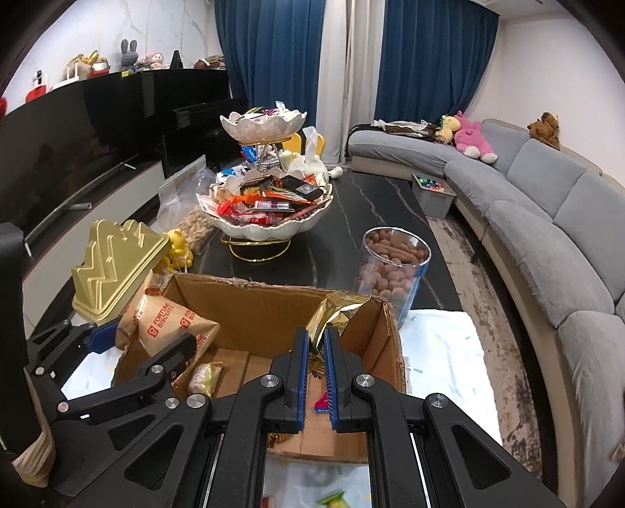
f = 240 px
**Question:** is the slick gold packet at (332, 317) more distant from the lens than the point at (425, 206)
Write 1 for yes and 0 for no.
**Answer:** 0

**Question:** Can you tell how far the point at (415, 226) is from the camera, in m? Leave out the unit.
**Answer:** 0.639

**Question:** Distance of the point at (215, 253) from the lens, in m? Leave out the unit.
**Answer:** 0.509

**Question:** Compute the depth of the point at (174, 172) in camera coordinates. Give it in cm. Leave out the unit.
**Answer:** 147.1

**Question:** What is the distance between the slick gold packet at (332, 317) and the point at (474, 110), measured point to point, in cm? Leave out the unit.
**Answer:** 300.4

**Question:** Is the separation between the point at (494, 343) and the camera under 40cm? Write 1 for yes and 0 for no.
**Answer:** 0

